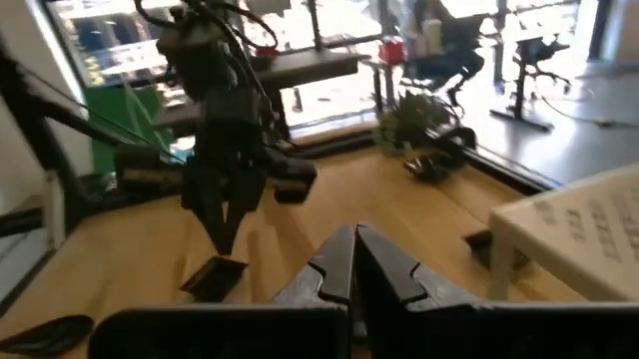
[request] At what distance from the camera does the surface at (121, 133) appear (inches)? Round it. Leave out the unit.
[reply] 25
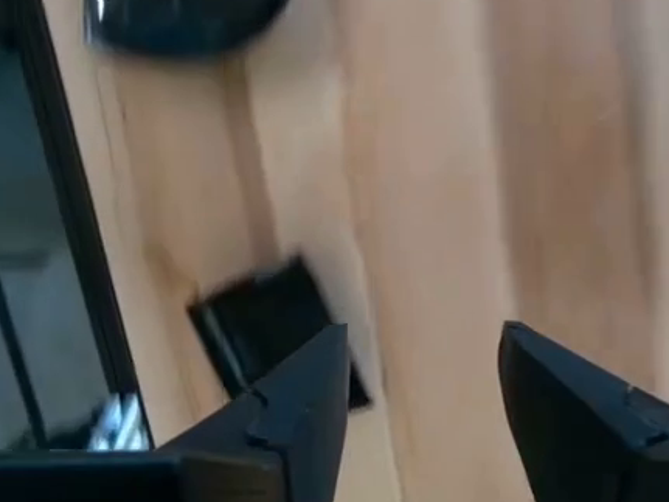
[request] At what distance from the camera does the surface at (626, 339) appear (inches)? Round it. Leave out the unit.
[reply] 6
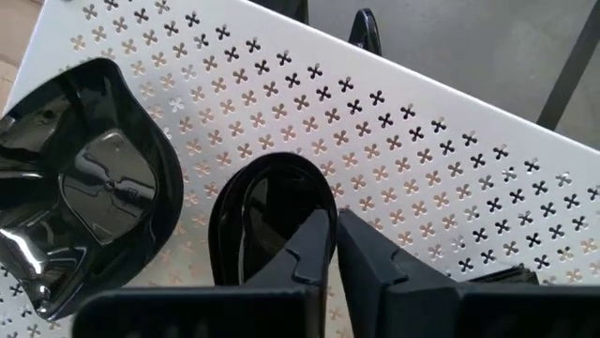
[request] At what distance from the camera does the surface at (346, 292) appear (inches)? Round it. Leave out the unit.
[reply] 4
